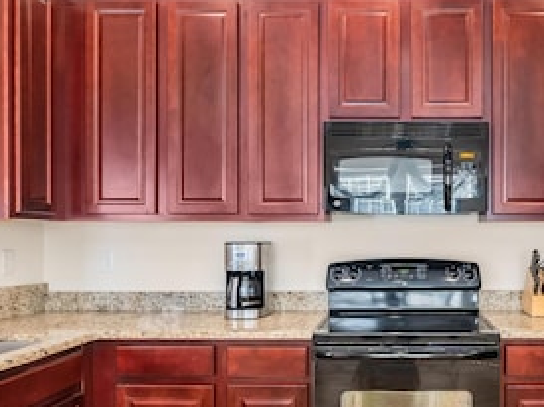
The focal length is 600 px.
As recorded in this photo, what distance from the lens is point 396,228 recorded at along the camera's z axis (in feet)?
9.88

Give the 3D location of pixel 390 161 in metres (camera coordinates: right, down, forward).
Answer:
(0.54, -0.19, 2.65)

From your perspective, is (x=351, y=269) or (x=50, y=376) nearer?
(x=50, y=376)

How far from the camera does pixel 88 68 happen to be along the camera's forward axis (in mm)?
3035

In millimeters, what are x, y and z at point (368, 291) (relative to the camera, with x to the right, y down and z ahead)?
(461, 415, 2765)

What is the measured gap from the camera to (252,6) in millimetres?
2888

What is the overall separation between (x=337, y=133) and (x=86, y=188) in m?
1.20

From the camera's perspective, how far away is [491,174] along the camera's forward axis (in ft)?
8.54

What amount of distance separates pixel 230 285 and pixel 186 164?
0.60 m

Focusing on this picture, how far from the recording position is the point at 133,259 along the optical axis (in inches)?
130

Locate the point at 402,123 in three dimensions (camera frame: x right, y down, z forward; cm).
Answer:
(59, -36, 266)

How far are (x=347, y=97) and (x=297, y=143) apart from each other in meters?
0.31

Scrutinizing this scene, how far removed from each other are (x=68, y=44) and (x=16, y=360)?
152 cm

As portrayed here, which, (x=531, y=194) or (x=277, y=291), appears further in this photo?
(x=277, y=291)

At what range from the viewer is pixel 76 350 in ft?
8.44

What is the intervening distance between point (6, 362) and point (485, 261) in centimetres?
207

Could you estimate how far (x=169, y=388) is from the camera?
257cm

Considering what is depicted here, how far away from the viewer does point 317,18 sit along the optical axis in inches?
111

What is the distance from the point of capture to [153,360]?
2.60 m

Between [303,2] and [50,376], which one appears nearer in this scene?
[50,376]

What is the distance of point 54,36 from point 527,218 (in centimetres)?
227
